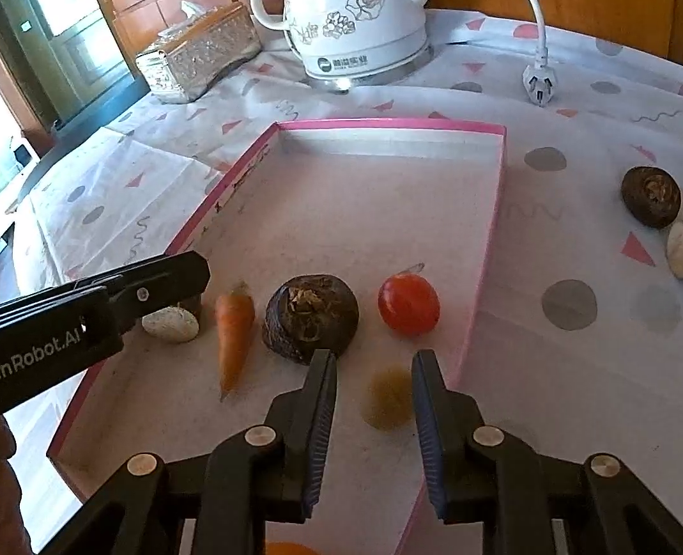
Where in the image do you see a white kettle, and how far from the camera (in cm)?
(356, 8), 30.6 cm

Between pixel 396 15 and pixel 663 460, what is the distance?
1.324 ft

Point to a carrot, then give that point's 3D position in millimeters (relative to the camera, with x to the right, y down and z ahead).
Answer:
(233, 334), at (-57, 31, 202)

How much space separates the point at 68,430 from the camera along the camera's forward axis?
17.4 cm

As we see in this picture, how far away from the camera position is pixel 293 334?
180mm

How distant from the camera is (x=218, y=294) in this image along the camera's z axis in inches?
9.38

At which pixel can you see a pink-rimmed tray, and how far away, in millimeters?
[382, 126], 268 millimeters

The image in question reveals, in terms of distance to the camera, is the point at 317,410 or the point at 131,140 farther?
the point at 131,140

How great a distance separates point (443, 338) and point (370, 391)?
0.141 feet

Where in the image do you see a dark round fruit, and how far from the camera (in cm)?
(312, 315), 18.0 cm

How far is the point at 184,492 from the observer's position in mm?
68

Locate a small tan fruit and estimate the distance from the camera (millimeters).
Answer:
(388, 398), 169 millimeters

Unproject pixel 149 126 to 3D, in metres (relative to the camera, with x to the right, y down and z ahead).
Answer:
(-0.281, -0.210, 0.488)

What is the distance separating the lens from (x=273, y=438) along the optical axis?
0.079 meters

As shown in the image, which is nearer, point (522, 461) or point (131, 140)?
point (522, 461)

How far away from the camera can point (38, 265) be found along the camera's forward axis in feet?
1.144

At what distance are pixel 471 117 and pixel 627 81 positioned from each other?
18.9 centimetres

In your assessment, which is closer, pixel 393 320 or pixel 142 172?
pixel 393 320

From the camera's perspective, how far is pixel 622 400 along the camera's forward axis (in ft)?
0.456

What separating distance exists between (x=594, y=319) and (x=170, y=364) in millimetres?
233

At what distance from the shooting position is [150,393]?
0.674 feet

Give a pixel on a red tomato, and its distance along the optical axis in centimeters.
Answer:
(409,304), 17.3 centimeters

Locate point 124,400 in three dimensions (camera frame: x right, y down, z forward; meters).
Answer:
(-0.133, 0.076, 0.206)
